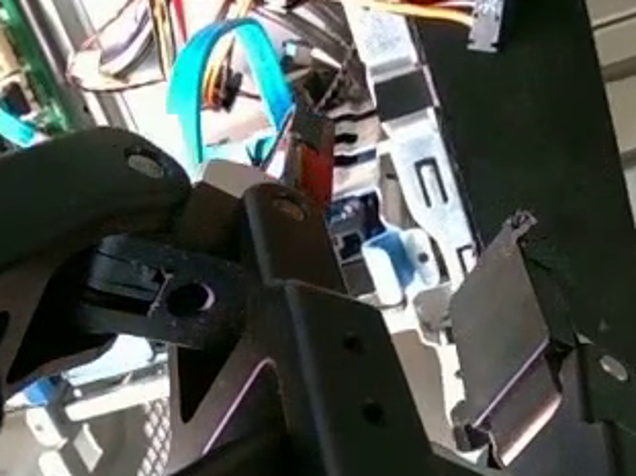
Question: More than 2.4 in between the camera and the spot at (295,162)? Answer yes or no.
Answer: yes

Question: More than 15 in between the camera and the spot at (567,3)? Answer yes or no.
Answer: no

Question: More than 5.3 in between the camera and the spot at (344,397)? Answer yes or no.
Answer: no

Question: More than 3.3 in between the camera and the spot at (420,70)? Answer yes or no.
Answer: yes

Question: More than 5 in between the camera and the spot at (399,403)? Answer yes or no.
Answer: no

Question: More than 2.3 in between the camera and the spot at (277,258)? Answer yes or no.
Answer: yes

